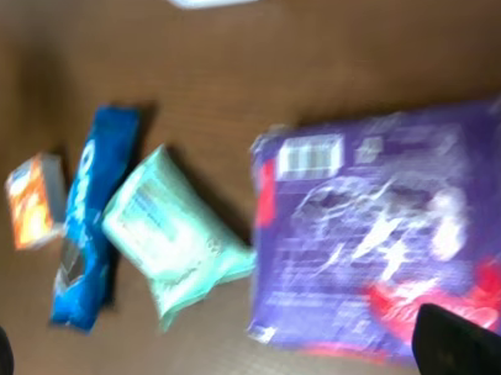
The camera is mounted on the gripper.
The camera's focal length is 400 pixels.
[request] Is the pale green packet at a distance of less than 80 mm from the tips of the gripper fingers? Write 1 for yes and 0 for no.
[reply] 0
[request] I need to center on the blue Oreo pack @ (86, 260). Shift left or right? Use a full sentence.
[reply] Relative to the end effector, the blue Oreo pack falls on the left.
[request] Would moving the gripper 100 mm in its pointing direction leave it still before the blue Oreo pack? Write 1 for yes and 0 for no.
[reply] 1
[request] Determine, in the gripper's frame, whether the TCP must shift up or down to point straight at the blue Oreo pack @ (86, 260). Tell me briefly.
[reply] The gripper should go down.
